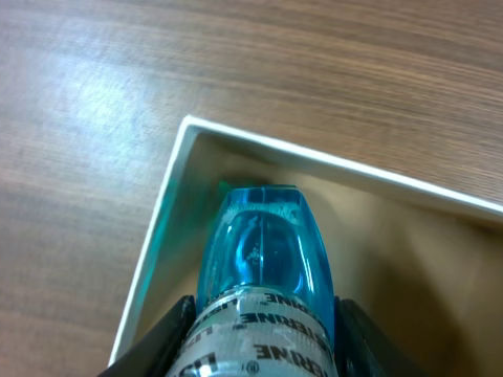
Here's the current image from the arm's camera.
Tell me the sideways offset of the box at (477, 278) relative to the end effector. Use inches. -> right: 5.3
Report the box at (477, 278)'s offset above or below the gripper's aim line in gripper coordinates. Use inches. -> down: 3.1
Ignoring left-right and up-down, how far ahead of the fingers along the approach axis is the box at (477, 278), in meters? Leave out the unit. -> 0.110
